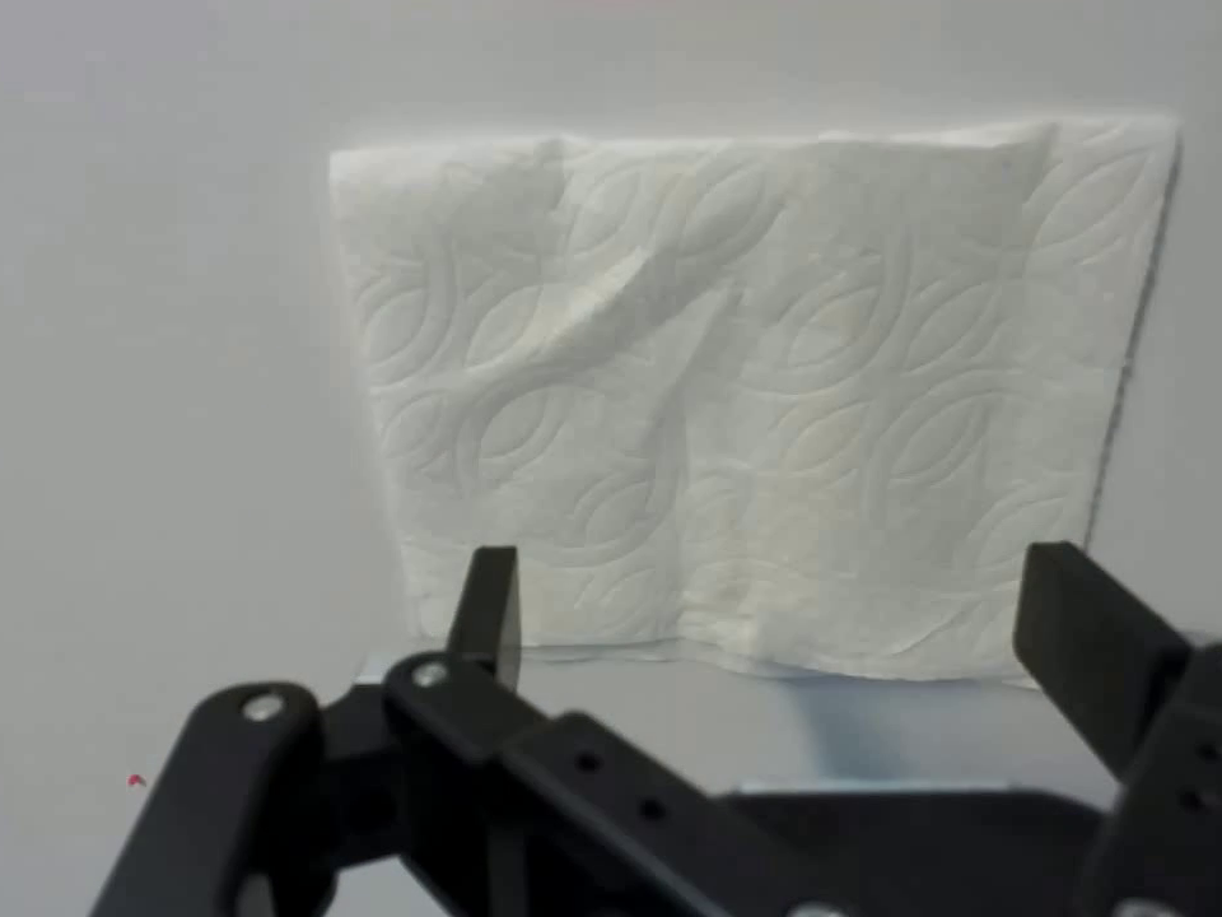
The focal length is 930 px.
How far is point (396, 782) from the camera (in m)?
0.11
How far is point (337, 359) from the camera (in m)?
0.24
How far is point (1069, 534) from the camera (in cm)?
23.5
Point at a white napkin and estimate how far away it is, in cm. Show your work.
Position in the image: (749, 383)
Endpoints: (370, 421), (1118, 395)
Size in the image = sqrt((1118 - 370)^2 + (421 - 395)^2) = 748 px
True size: about 18.2 cm
Depth = focal length * true size / size in the image = 930 * 18.2 / 748 = 22.6 cm
